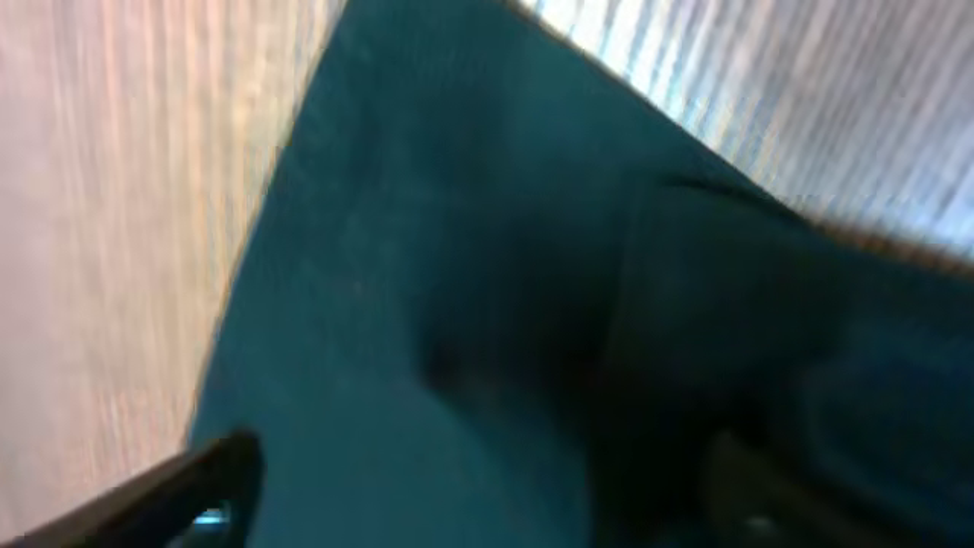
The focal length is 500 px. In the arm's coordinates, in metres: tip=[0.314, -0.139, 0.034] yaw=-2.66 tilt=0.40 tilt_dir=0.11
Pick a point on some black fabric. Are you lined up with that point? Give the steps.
Black fabric: at (536, 302)
Going straight down, the gripper lands at: (541, 360)
Gap right in the picture ≈ -0.001 m
Gap up in the picture ≈ 0.017 m
Picture right, in the arm's axes = (cos(yaw), sin(yaw)) = (cos(-2.66), sin(-2.66)) = (-0.886, -0.463)
Picture up, in the arm's axes = (-sin(yaw), cos(yaw)) = (0.463, -0.886)
Move = gap right × picture right + gap up × picture up = -0.001 × (-0.886, -0.463) + 0.017 × (0.463, -0.886) = (0.009, -0.015) m
Goal = tip + move = (0.314, -0.139) + (0.009, -0.015) = (0.323, -0.154) m
Length of the move = √(0.009² + (-0.015)²) = 0.017 m
Lined up (within 0.02 m)? 0.017 < 0.02, so yes
